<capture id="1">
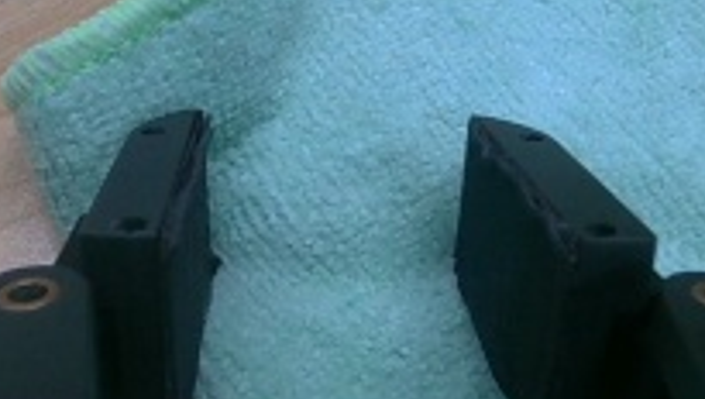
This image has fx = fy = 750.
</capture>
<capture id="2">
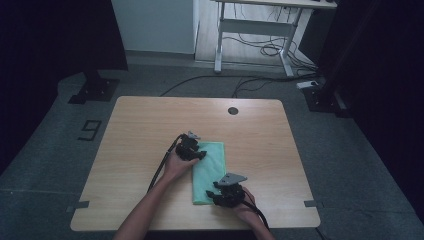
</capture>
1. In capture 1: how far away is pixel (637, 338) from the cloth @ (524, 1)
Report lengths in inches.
2.8 inches
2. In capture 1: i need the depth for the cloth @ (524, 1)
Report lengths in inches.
5.1 inches
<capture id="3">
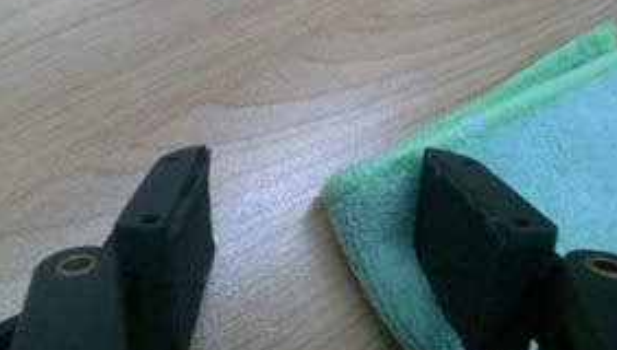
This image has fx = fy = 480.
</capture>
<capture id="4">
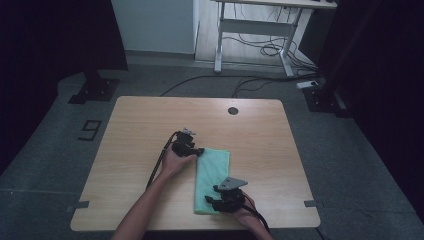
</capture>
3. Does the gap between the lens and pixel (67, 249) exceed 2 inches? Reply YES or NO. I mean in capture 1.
YES
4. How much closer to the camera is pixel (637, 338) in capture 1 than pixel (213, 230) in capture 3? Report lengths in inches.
1.3 inches
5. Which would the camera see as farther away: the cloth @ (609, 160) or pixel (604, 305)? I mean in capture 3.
the cloth @ (609, 160)
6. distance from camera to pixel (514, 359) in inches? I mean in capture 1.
3.4 inches
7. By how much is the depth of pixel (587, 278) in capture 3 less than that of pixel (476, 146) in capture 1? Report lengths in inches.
1.2 inches
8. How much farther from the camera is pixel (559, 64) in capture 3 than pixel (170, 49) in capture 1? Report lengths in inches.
1.9 inches
